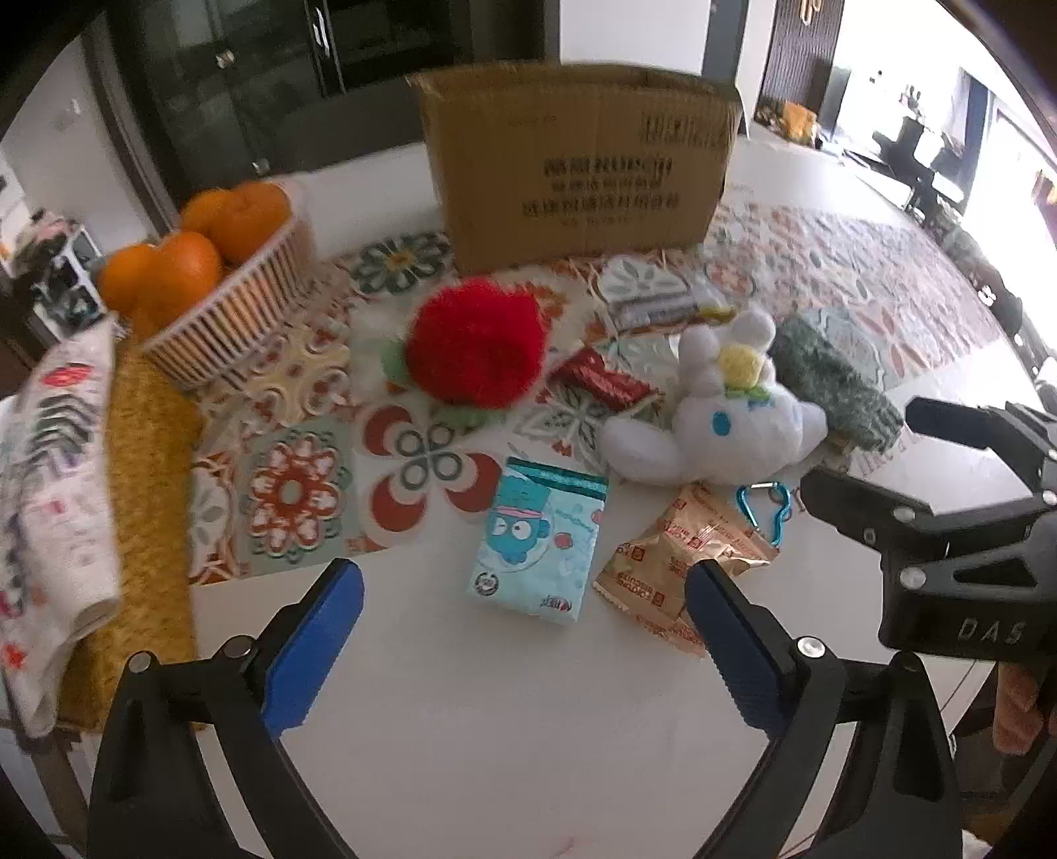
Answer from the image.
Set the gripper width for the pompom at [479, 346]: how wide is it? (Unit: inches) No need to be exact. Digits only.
3
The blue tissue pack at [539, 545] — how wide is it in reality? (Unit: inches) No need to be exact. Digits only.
2
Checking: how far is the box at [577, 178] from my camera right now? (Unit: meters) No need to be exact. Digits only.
0.24
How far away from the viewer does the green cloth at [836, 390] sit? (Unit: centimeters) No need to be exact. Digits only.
22
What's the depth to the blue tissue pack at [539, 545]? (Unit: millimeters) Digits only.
179
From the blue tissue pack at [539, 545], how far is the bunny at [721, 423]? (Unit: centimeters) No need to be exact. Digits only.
11
